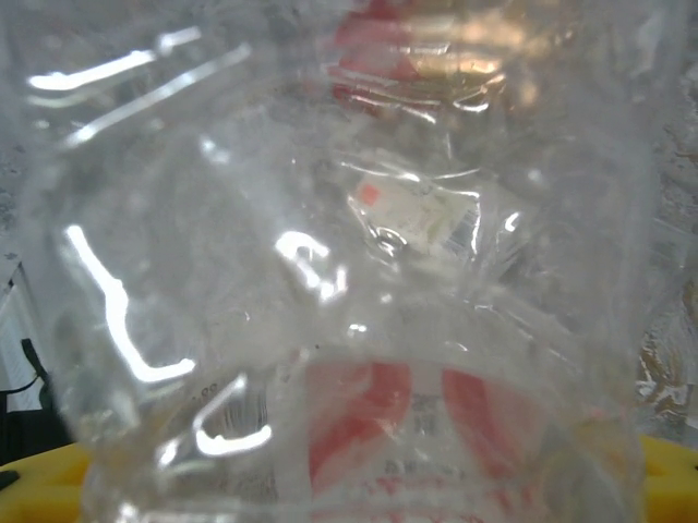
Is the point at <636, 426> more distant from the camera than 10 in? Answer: no
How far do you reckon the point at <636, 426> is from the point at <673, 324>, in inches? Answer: 1.9
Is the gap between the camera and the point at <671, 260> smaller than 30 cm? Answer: yes
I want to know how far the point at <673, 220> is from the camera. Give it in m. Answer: 0.199
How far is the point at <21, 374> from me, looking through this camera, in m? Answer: 0.497
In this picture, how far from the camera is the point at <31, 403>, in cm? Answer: 42.4
